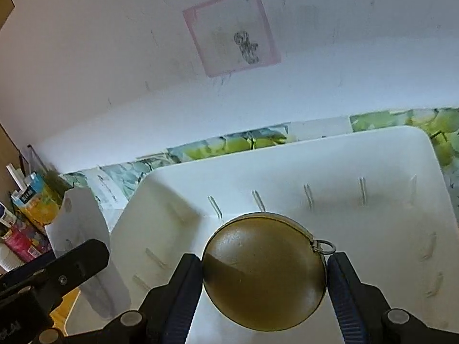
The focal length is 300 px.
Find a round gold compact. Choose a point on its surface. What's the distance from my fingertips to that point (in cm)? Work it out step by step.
Where the fingertips would meet: pixel (268, 265), depth ≈ 12.9 cm
Round gold compact: pixel (261, 265), depth ≈ 11.2 cm
Ahead = object depth − fingertip depth = 11.2 − 12.9 = -1.7 cm
Right of the fingertips ≈ -0.3 cm
Down from the fingertips ≈ -0.5 cm
Straight-line distance = √(ahead² + right² + down²) = √((-1.7)² + (-0.3)² + (-0.5)²) = 1.8 cm
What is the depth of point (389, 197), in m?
0.289
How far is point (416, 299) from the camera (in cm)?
21.1
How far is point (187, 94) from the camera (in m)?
0.284
